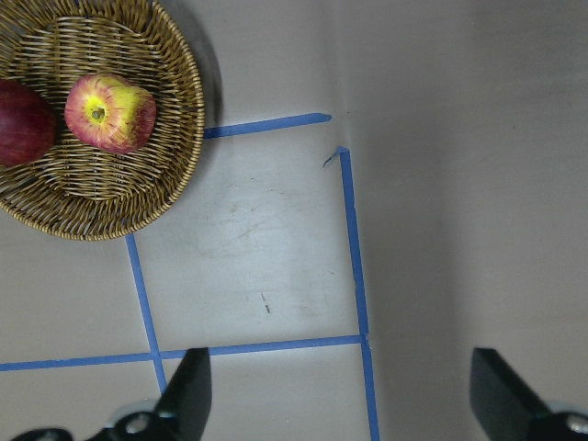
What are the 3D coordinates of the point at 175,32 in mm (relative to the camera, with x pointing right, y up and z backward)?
(-109, 162, -370)

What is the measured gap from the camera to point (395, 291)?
0.451 m

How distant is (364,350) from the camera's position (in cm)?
46.9

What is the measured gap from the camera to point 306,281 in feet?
1.498

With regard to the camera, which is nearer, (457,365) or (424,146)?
(424,146)

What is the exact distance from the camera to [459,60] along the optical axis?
1.288ft

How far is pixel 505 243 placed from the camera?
1.408 ft

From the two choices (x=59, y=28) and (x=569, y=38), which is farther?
(x=59, y=28)

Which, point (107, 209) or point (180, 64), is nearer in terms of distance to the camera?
point (180, 64)

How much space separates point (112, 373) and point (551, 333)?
0.492 meters

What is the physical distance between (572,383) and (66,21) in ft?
2.090

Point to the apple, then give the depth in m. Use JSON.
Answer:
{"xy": [111, 112], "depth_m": 0.359}

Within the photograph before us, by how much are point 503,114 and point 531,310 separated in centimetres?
20.3

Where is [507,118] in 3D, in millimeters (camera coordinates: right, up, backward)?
(192, 94, -401)

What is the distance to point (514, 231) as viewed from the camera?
0.426 m

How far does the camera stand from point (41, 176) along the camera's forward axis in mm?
444

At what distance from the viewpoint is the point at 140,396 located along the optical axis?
20.03 inches

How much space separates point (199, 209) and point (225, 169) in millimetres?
51
